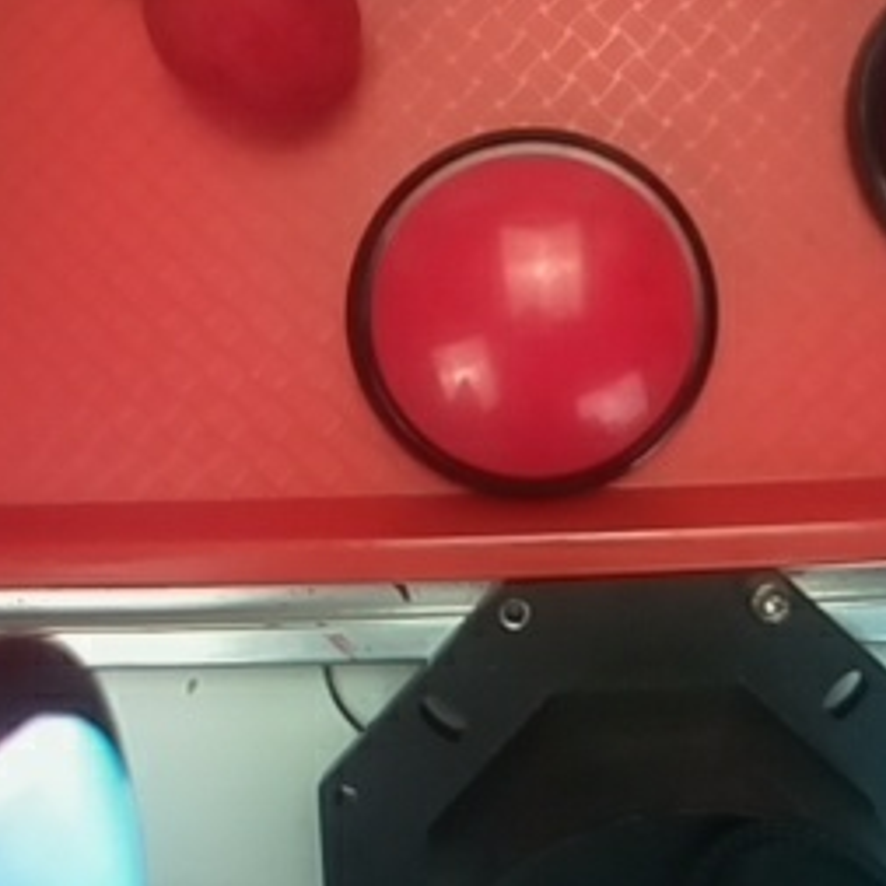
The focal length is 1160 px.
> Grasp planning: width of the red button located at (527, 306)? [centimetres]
About 7.8 centimetres across.
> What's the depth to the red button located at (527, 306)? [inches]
About 9.5 inches.
